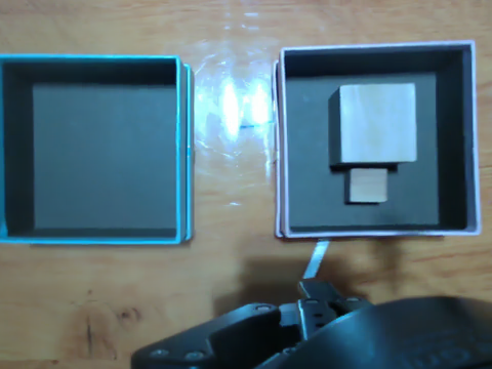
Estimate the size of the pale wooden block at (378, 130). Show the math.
Real size ~ 6.0 cm
Edges: (377, 84), (379, 162)
Size in the image = sqrt((379 - 377)**2 + (162 - 84)**2) = 78 px
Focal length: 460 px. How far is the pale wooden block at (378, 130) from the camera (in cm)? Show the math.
Depth = focal length * real size / size in the image = 460 * 6.0 / 78 = 35.4 cm
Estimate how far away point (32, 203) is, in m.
0.426
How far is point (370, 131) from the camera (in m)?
0.364
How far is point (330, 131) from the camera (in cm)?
41.3
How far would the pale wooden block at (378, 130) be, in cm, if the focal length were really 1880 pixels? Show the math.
Depth = focal length * real size / size in the image = 1880 * 6.0 / 78 = 144.6 cm
